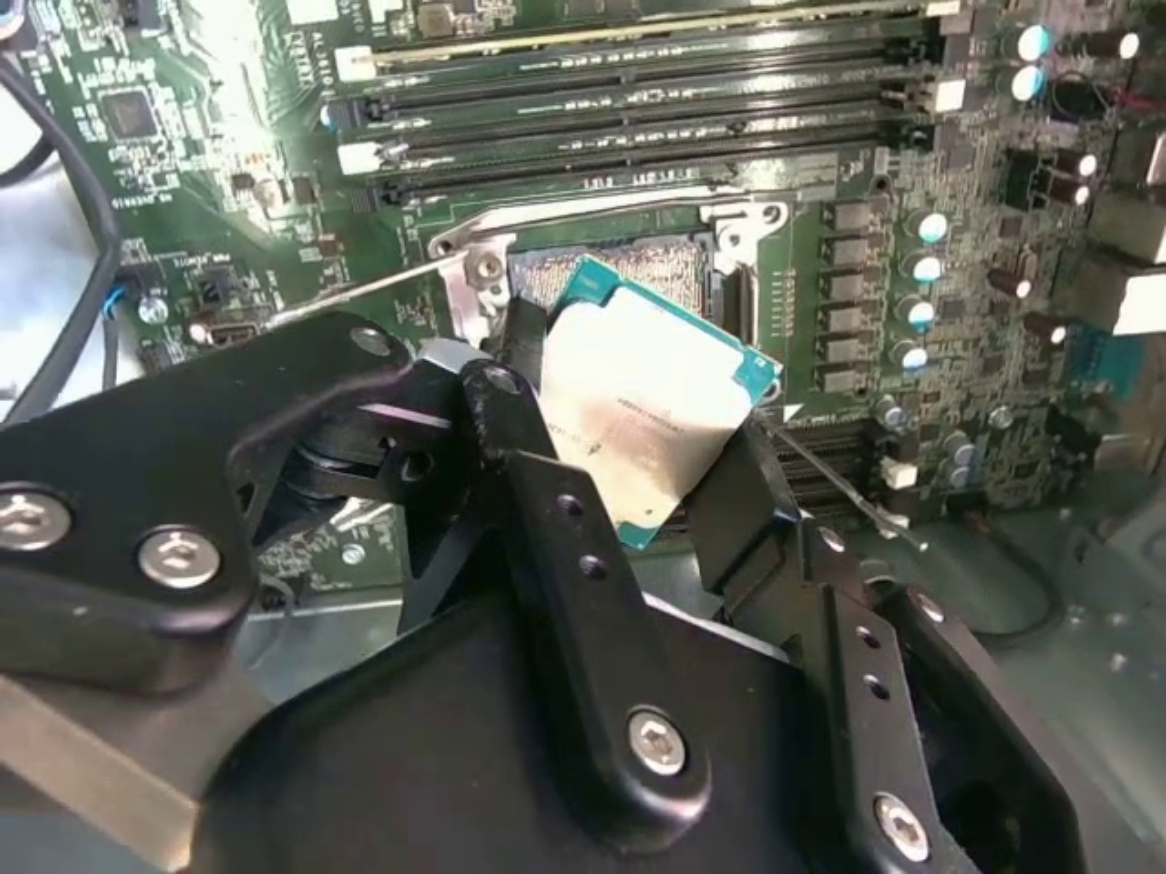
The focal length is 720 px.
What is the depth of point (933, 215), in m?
0.203
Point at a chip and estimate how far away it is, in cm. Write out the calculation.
Pixel: (128, 108)
Endpoints: (107, 121), (149, 110)
Apparent size = sqrt((149 - 107)^2 + (121 - 110)^2) = 43 px
Real size: about 1.2 cm
Depth = focal length * real size / apparent size = 720 * 1.2 / 43 = 20.1 cm
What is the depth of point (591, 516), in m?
0.087
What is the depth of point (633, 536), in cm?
15.7
